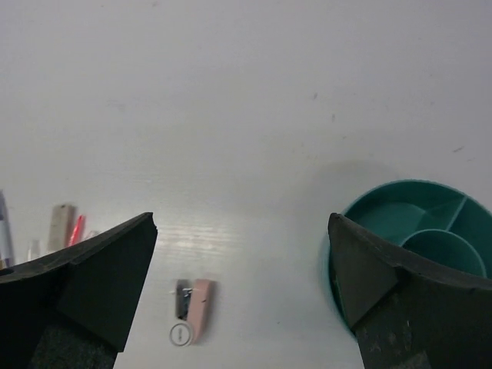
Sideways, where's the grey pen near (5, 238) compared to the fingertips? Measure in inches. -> Left by 11.6 in
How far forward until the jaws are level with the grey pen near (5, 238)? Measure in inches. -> About 3.8 in
